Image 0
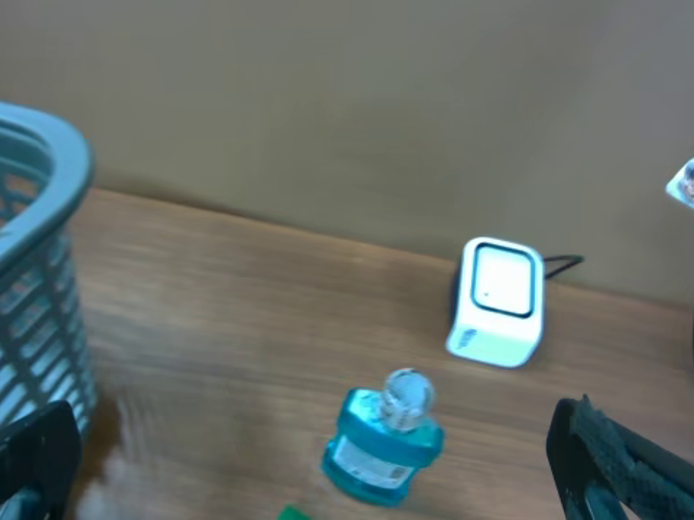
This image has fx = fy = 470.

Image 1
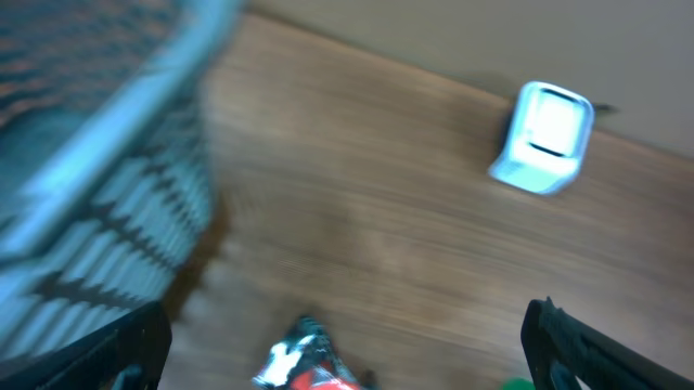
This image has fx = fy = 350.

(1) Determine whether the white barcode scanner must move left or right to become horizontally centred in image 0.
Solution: left
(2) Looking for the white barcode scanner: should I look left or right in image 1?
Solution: right
